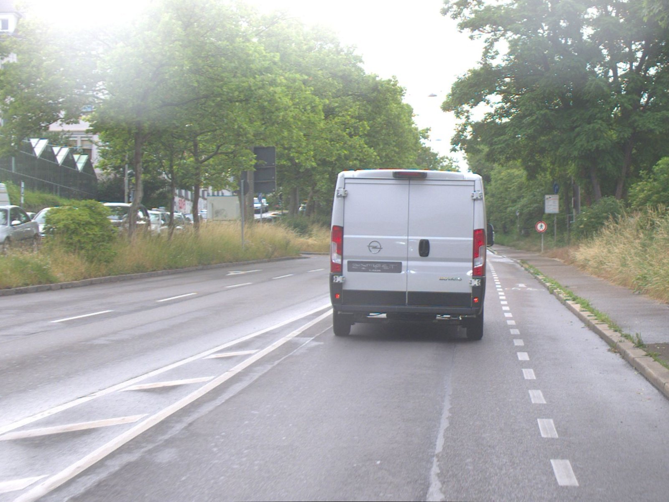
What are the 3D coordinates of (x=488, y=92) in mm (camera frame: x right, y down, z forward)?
(6422, -6545, 59544)

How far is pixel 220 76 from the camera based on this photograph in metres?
41.4

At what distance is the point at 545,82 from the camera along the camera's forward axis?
62433mm

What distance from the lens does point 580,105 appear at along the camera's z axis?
59187mm

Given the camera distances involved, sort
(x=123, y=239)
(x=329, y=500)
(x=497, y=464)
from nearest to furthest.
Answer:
(x=329, y=500), (x=497, y=464), (x=123, y=239)

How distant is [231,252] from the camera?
1960 inches

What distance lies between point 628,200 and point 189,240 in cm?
1655

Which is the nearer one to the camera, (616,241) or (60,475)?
(60,475)

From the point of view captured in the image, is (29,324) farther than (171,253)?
No

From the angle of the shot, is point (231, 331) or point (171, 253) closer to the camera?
point (231, 331)

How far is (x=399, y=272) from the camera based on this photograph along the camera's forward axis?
1798 centimetres

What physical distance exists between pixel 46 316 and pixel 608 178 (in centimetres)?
3943

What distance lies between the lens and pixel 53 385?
42.0ft

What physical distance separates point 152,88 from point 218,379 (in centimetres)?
2958

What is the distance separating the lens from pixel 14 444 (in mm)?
9380

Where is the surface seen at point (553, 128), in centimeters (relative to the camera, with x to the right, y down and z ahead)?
(913, -509, 5967)

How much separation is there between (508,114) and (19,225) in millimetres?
30367

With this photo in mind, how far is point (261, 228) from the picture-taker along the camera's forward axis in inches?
2358

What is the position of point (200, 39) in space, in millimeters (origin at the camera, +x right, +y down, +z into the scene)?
(-3648, -5745, 39180)

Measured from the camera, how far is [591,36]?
56338 mm

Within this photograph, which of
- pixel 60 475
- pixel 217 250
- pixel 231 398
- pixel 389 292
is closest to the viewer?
pixel 60 475

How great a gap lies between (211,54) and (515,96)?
21.6m

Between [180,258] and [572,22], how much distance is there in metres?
21.0
